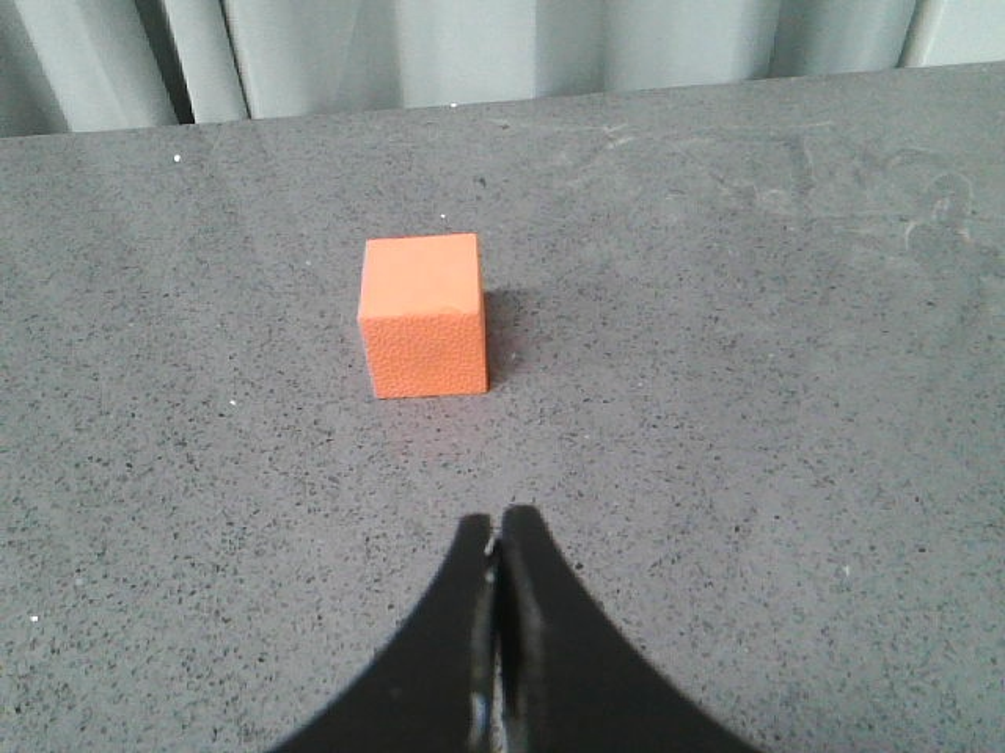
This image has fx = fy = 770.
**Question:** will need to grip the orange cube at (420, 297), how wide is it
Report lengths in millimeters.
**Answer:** ~60 millimeters

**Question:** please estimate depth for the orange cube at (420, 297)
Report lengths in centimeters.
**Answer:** ~37.7 centimeters

